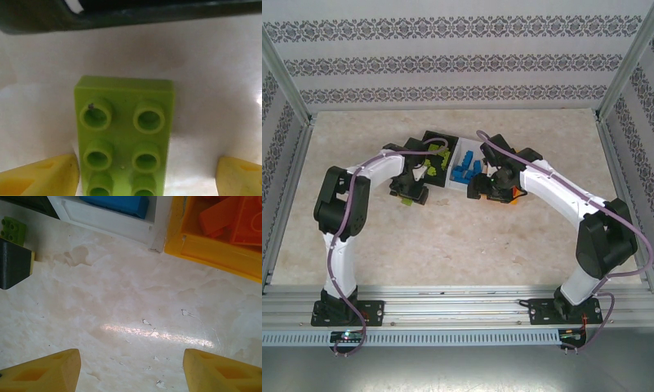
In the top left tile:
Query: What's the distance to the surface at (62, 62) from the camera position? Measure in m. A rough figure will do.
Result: Looks like 0.08 meters.
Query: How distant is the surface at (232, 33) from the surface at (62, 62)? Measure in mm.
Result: I get 57 millimeters.
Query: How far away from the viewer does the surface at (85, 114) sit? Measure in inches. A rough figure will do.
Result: That's 3 inches.
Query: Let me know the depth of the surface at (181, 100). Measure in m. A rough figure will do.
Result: Maybe 0.08 meters.
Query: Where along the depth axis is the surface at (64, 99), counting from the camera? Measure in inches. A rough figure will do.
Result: 3 inches.
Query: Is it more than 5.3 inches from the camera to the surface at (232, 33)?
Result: Nope
